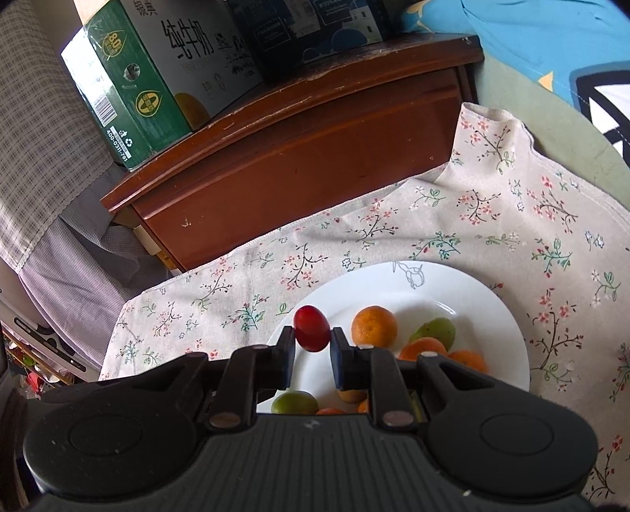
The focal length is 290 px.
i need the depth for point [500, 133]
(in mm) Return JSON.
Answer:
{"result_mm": 211}
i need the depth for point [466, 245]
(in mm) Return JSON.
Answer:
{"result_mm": 236}
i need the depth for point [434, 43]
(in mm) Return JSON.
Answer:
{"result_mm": 203}
